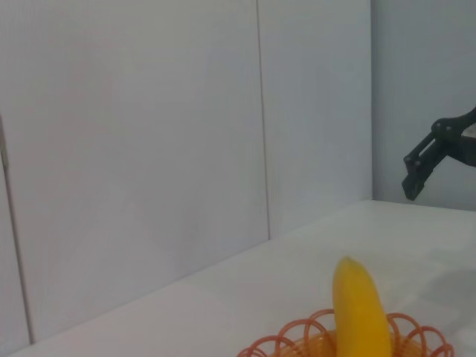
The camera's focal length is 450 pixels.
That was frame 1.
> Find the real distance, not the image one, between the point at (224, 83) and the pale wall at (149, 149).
15.4 cm
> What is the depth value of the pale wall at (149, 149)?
54.6 cm
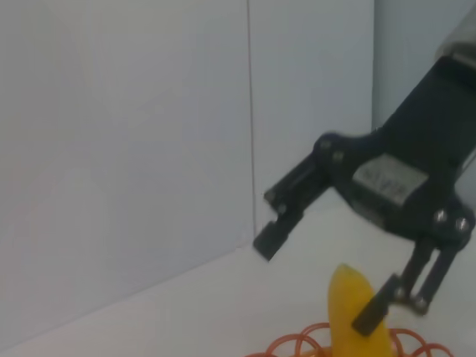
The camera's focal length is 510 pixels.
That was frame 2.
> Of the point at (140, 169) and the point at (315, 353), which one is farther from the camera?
the point at (140, 169)
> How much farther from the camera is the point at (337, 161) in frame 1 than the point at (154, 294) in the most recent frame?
30.9 cm
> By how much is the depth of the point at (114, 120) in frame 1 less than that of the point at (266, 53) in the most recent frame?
19.6 cm
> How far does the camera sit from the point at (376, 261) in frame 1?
62.8 cm
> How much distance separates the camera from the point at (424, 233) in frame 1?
73.2 cm
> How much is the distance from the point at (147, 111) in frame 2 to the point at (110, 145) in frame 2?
6.0 cm
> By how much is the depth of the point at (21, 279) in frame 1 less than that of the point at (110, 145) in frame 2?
7.2 cm
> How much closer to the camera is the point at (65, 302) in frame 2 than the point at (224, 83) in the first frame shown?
12.3 cm
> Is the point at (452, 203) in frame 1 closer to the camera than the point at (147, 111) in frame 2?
nope
